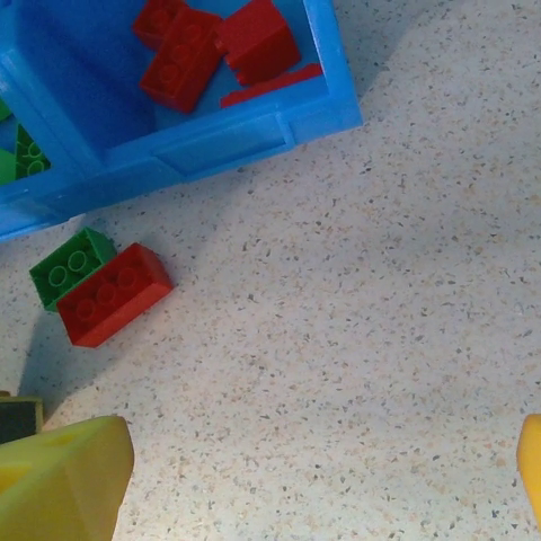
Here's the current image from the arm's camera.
Which side border of the image, left or right, has more space between it and the green lego located at column 88, row 248?

right

Would the green lego located at column 88, row 248 sit on the left once the photo is rotated through 180 degrees?

no

